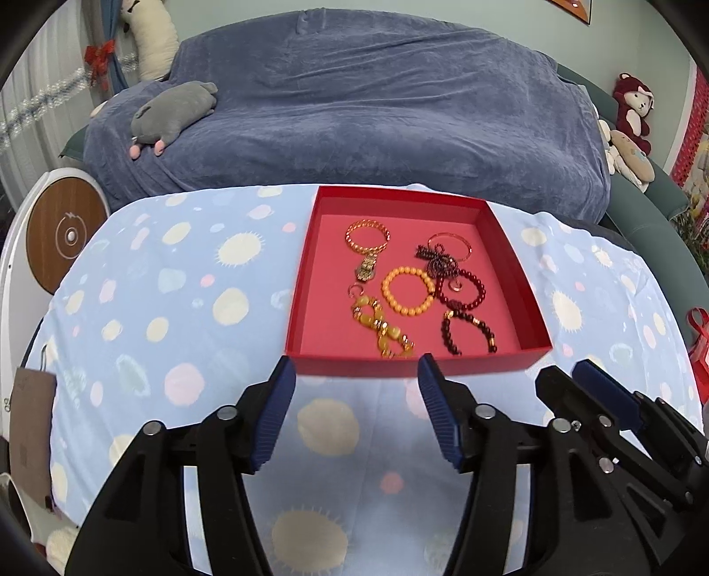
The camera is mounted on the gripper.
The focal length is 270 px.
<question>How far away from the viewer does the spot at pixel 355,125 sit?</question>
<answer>Approximately 0.761 metres.</answer>
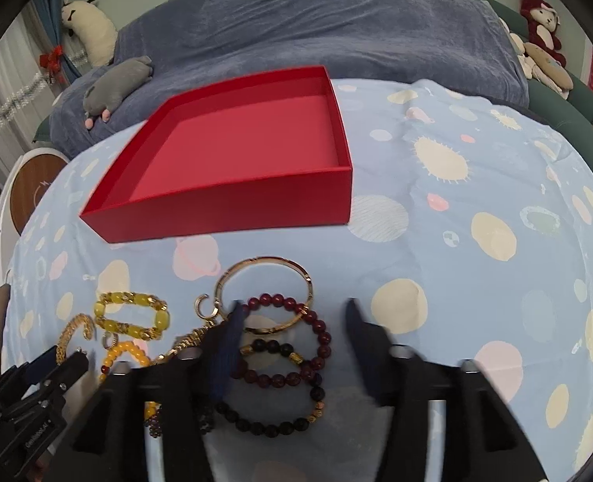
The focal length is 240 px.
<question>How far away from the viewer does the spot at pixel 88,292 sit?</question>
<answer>Approximately 0.169 metres.</answer>
